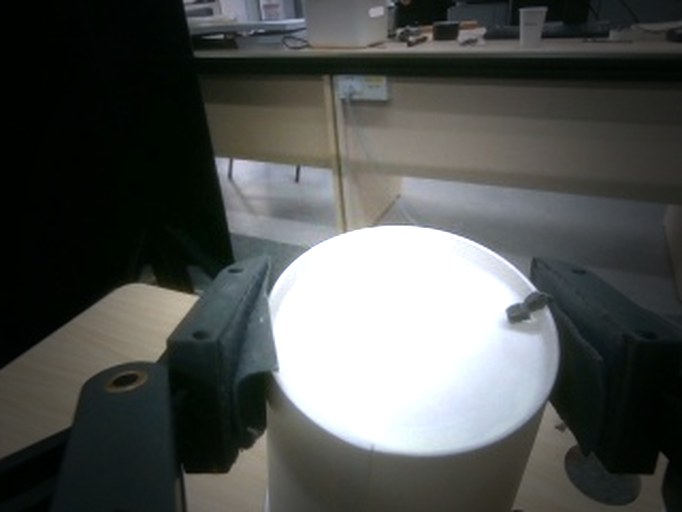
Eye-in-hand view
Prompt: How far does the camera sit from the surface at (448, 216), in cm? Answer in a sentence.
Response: The distance from the camera to the surface at (448, 216) is 203.6cm.

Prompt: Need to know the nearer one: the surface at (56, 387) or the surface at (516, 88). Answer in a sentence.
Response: When the surface at (56, 387) and the surface at (516, 88) are compared by distance to the camera, the closer is the surface at (56, 387).

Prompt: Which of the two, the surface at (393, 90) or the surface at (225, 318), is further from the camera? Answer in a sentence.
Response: In terms of distance to the camera, between the surface at (393, 90) and the surface at (225, 318) the larger belongs to the surface at (393, 90).

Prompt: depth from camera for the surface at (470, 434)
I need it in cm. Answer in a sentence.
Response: The surface at (470, 434) sits 7.1cm from the camera.

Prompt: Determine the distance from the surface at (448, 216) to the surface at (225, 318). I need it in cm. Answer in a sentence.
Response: Measured point to point, the surface at (448, 216) and the surface at (225, 318) are 203.0cm apart.

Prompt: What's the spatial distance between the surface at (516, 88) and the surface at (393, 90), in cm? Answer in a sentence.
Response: The distance from the surface at (516, 88) to the surface at (393, 90) is 37.9cm.

